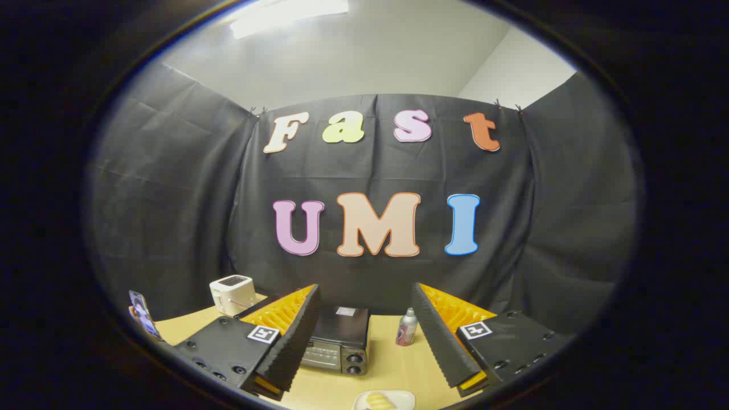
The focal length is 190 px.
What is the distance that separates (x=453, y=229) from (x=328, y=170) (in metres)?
0.657

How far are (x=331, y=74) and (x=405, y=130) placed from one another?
2.703ft

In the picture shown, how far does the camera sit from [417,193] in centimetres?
78.4

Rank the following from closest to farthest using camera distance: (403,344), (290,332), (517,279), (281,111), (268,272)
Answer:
(290,332)
(403,344)
(517,279)
(268,272)
(281,111)

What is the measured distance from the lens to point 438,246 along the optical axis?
75.8 cm

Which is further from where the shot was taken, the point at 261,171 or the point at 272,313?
the point at 261,171

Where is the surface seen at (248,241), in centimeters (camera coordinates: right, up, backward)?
(-71.1, -19.2, -91.8)

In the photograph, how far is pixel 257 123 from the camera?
0.993 m

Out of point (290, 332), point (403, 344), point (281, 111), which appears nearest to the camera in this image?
point (290, 332)

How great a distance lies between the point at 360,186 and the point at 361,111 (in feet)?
1.605

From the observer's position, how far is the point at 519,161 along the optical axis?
69.9 cm

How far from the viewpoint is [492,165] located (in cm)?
73.0

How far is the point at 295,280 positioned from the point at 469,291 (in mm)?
871

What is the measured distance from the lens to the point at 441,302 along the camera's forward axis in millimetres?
105

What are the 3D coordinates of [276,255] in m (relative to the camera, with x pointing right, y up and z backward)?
(-0.496, -0.262, -0.888)

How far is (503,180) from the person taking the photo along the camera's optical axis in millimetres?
718

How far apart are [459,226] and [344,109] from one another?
3.050 ft

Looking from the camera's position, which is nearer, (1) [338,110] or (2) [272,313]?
(2) [272,313]

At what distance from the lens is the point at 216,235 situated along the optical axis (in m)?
0.805

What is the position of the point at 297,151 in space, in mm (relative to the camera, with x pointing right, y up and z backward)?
(-390, 384, -913)

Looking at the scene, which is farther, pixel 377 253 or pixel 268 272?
pixel 268 272

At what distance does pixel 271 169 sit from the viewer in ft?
3.058

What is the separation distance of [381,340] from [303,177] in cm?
90.9
